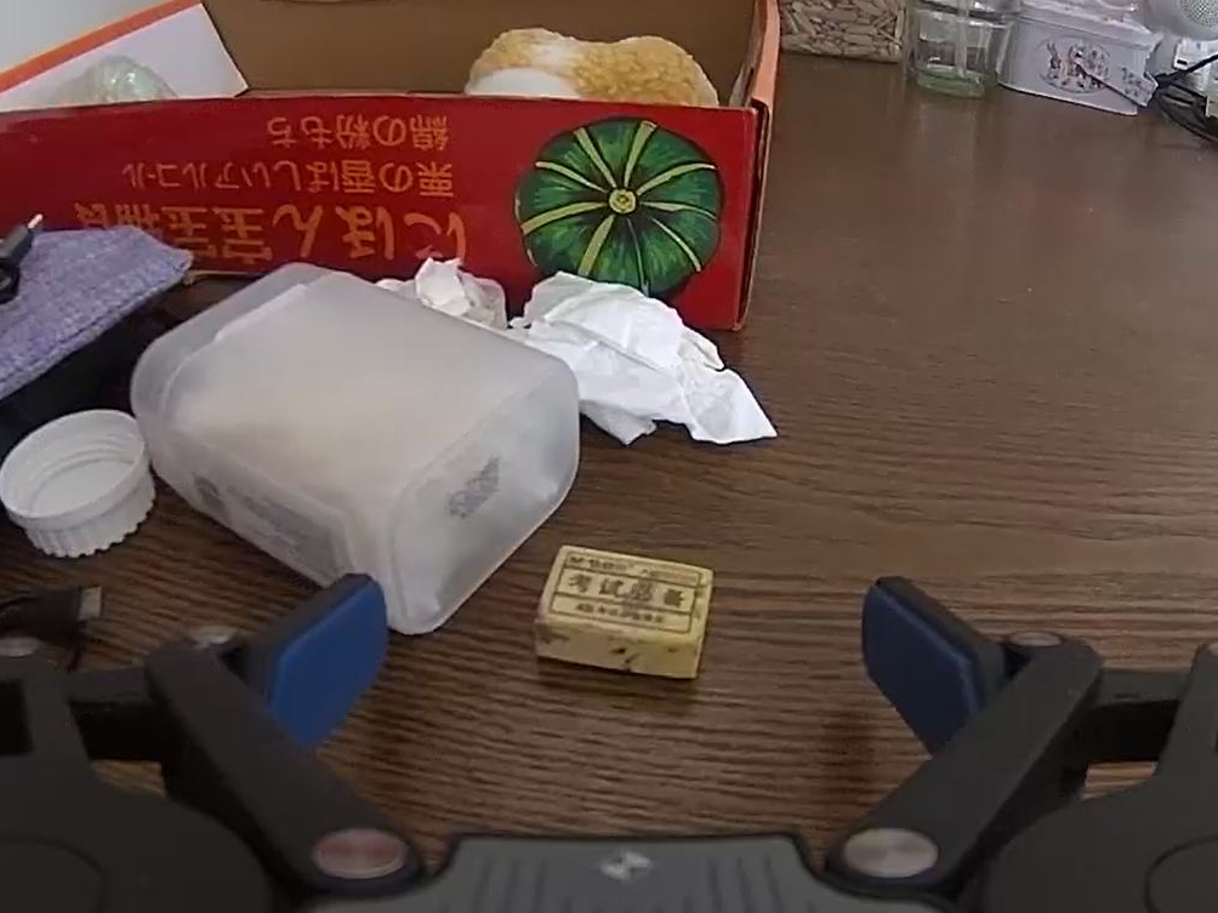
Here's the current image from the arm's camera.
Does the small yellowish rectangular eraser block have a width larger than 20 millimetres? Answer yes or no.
Yes.
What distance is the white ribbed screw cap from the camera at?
186 millimetres.
